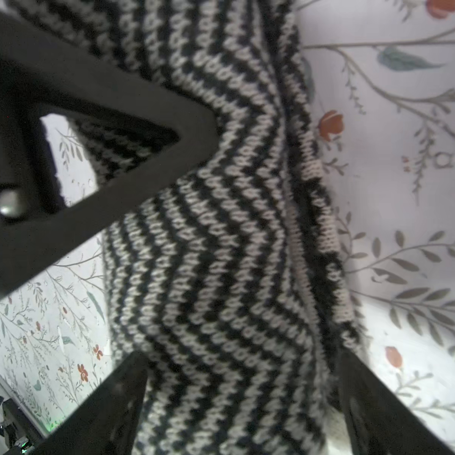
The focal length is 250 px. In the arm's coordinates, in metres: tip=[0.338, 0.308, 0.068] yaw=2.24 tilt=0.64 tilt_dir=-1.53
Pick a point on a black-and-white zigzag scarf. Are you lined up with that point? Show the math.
Black-and-white zigzag scarf: at (226, 289)
Spot straight below the gripper: (244, 368)
Gap right in the picture: about -0.007 m
Gap up in the picture: about 0.028 m
Picture right, in the arm's axes = (cos(yaw), sin(yaw)) = (cos(2.24), sin(2.24)) = (-0.620, 0.784)
Picture up, in the arm's axes = (-sin(yaw), cos(yaw)) = (-0.784, -0.620)
Move = gap right * picture right + gap up * picture up = -0.007 * (-0.620, 0.784) + 0.028 * (-0.784, -0.620) = (-0.018, -0.023) m
Goal = tip + move = (0.338, 0.308) + (-0.018, -0.023) = (0.320, 0.285) m
Distance to move = sqrt((-0.018)^2 + (-0.023)^2) = 0.029 m
Lined up (within 0.02 m)? 0.029 >= 0.02, so no
